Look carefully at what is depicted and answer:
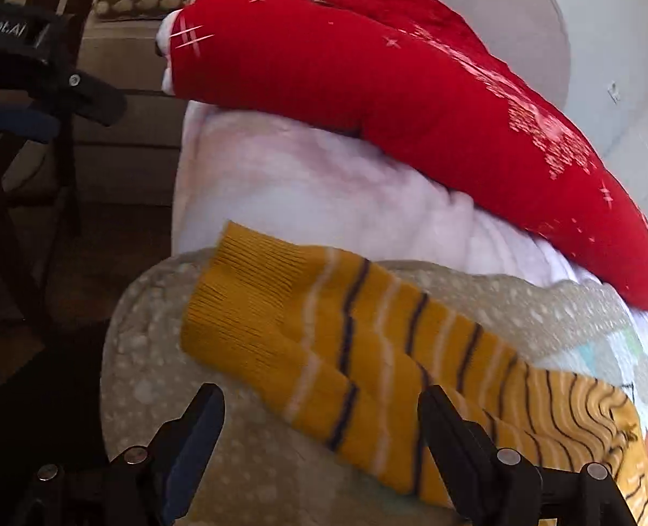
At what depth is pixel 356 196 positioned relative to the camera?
0.904ft

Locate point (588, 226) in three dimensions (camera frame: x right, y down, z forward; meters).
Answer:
(0.392, -0.068, 0.377)

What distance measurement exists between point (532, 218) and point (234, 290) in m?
0.407

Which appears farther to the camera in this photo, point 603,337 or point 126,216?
point 126,216

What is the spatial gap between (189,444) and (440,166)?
354mm

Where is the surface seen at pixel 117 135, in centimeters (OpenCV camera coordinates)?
(-48.6, -31.9, 64.0)

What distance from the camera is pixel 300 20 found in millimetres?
239

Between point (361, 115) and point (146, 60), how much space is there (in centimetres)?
54.2

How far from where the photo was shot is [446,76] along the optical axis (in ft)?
0.945

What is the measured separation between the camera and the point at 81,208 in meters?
0.739

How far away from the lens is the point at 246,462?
0.119 metres

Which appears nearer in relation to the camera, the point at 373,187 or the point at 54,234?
the point at 373,187

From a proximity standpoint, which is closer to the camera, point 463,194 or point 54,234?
point 463,194

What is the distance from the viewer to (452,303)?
0.764 ft

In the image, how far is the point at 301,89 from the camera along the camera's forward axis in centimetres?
27.7

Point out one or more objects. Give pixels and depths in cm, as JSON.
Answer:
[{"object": "red duvet", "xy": [408, 85], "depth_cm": 27.9}, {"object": "pink blanket", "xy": [305, 182], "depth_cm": 24.9}, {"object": "mustard sweater", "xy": [381, 355], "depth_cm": 15.0}, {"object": "speckled beige quilt", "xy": [273, 512], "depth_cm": 10.6}]

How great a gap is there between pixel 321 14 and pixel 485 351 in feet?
1.013

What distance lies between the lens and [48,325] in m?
0.486
